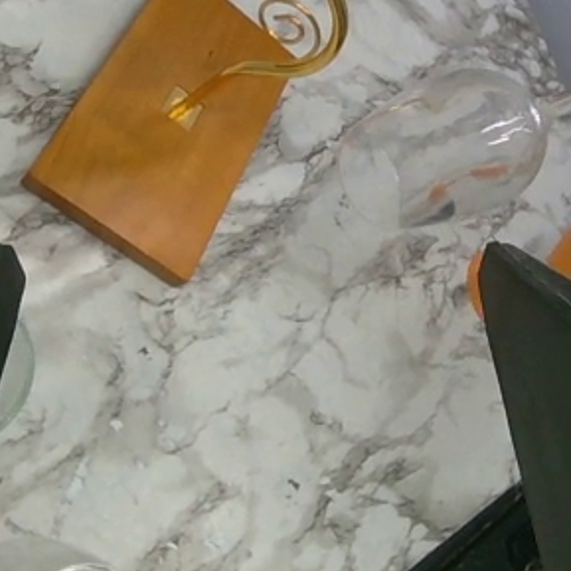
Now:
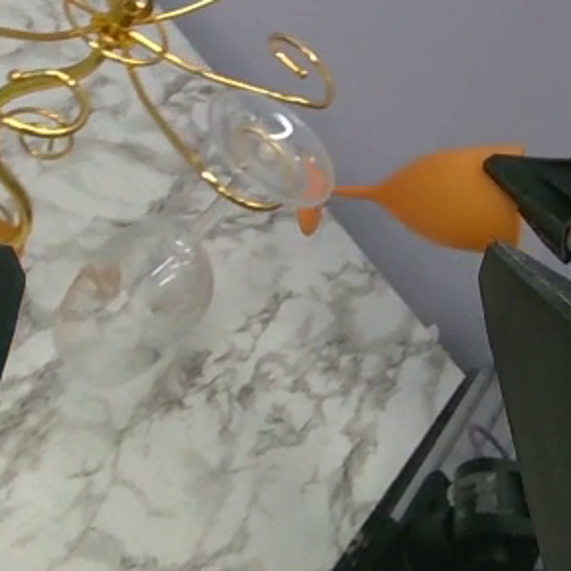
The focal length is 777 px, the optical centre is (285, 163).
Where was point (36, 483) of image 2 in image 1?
[251, 312]
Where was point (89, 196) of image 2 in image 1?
[358, 42]
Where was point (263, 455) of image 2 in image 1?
[462, 360]
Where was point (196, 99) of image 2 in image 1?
out of view
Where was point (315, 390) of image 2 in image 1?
hidden
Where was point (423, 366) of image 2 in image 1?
out of view
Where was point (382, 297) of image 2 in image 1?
out of view
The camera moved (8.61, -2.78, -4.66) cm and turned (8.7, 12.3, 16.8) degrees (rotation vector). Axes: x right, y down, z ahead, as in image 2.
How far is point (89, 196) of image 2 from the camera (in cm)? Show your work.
Same point in image 1: (358, 42)
Lens distortion: small
With the camera's turn undone = (358, 42) rotated by (-8.7, -12.3, -16.8) degrees = (172, 168)
Shift in x = 172 - 89 = 83 px
Pixels from centre = 172 - 285 = -113 px
Depth = (focal length · move right - pixels from centre · move ahead) / shift = (777 · 8.61 - (-113) · (-4.66)) / 83 = (6689.97 - 526.58) / 83 = 6163.39 / 83 = 74.3 cm
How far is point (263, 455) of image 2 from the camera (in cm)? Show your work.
Same point in image 1: (462, 360)
Lens distortion: small
With the camera's turn undone = (462, 360) rotated by (-8.7, -12.3, -16.8) degrees = (365, 444)
Shift in x = 365 - 263 = 102 px
Pixels from centre = 365 - 285 = 80 px
Depth = (focal length · move right - pixels from centre · move ahead) / shift = (777 · 8.61 - 80 · (-4.66)) / 102 = (6689.97 - (-372.8)) / 102 = 7062.77 / 102 = 69.2 cm
